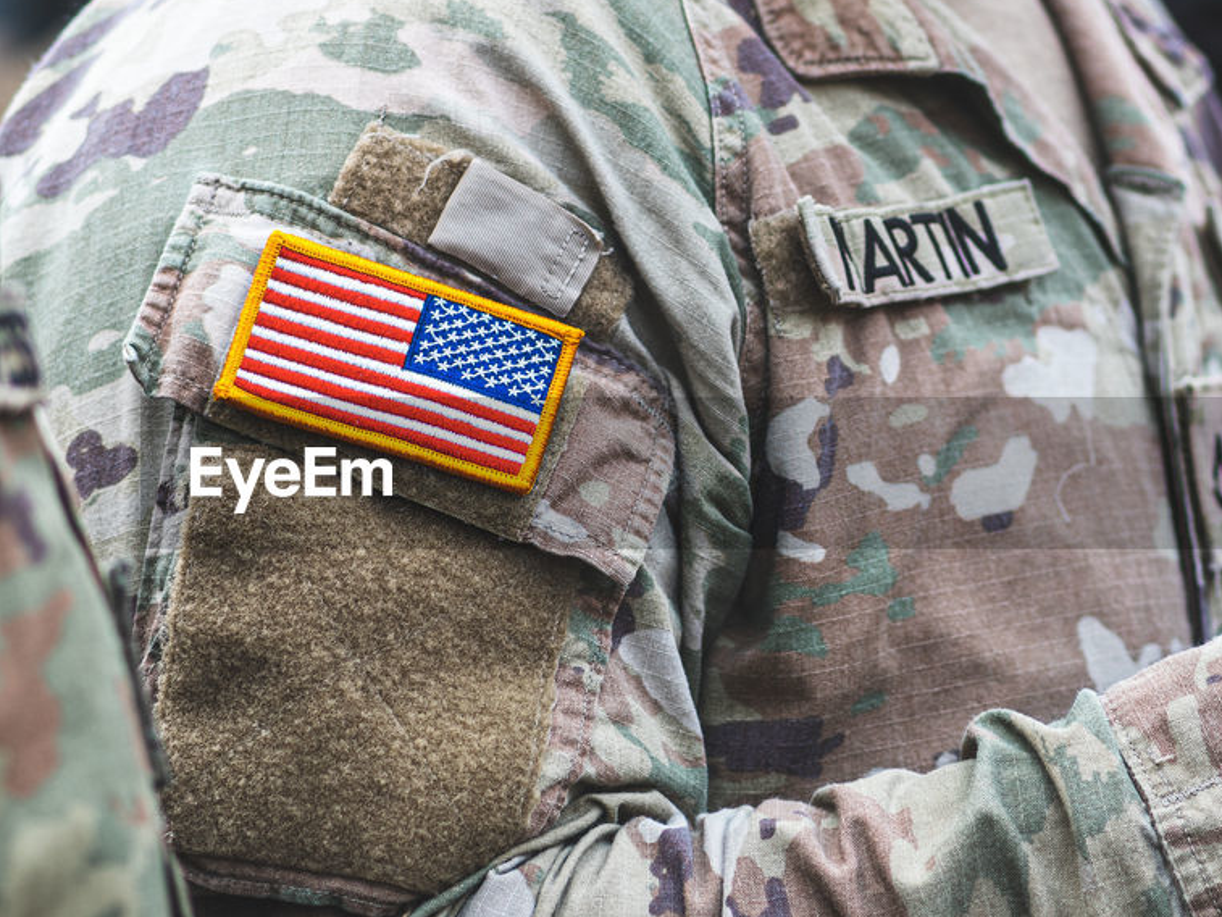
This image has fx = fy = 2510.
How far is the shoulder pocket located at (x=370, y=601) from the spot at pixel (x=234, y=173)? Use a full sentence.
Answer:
The shoulder pocket located at (x=370, y=601) and the spot at pixel (x=234, y=173) sit about 14 cm from each other.
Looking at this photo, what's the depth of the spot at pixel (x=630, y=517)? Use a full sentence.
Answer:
In camera coordinates, the spot at pixel (x=630, y=517) has a depth of 82 cm.
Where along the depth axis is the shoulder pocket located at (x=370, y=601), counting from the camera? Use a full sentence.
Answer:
The z-distance from the camera to the shoulder pocket located at (x=370, y=601) is 77 cm.
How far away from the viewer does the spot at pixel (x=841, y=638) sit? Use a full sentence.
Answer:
The spot at pixel (x=841, y=638) lies at roughly 87 cm from the camera.
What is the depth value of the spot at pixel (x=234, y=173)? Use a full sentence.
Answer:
The z-distance from the camera to the spot at pixel (x=234, y=173) is 80 cm.
